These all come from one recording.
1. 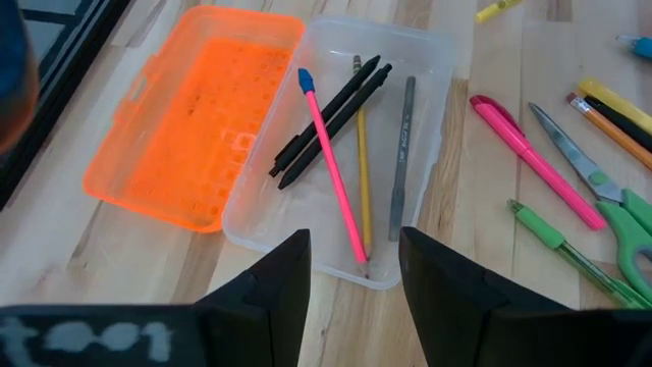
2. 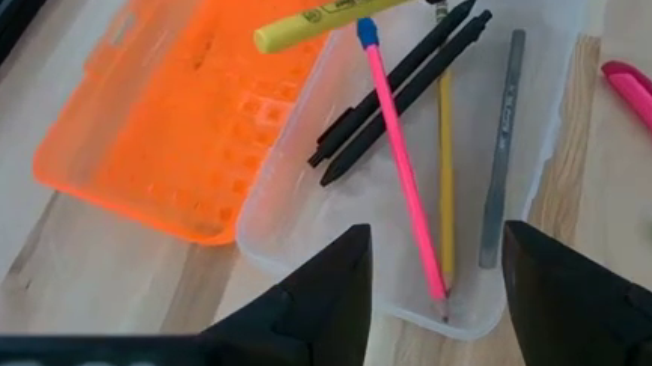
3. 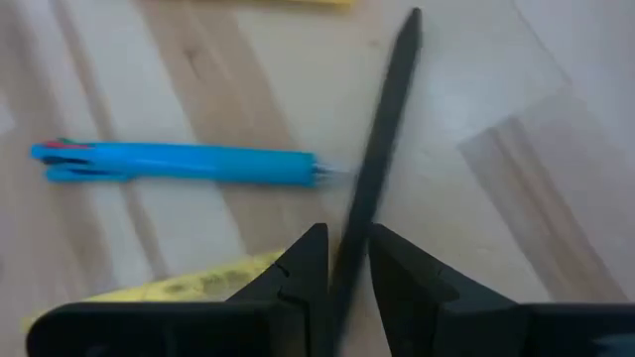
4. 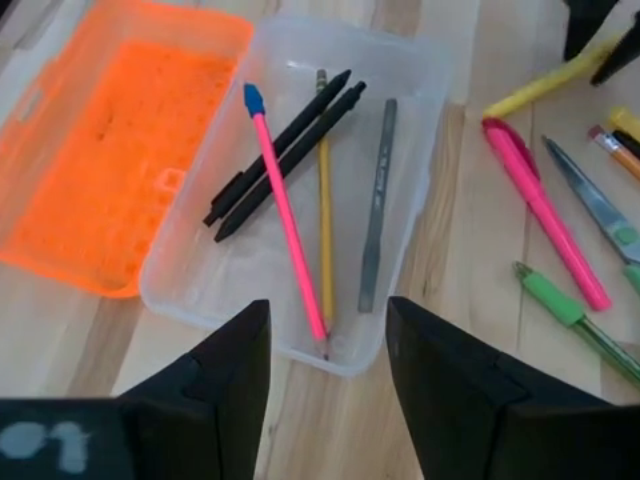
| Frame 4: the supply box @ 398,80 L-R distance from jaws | right 2.4 in |
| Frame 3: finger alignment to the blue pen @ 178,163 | left 2.6 in, up 0.7 in |
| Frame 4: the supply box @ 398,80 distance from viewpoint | 11.9 in |
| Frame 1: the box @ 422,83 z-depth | 11.8 in |
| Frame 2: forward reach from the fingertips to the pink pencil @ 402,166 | 5.9 in |
